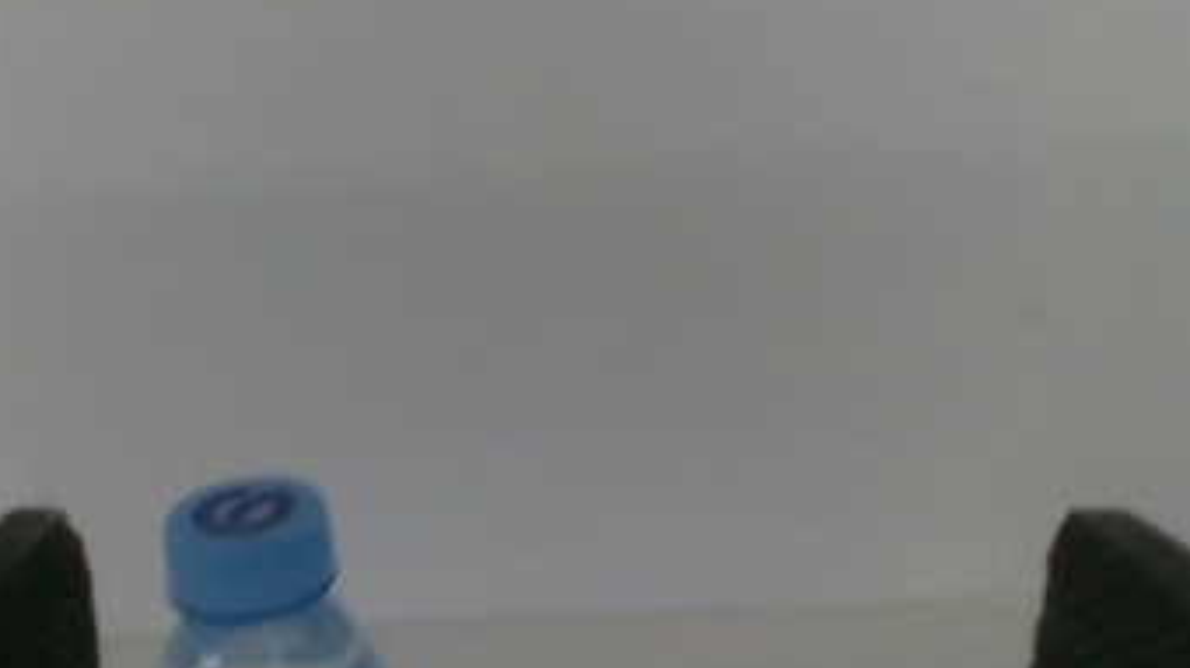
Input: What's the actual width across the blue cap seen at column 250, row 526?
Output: 3.0 centimetres
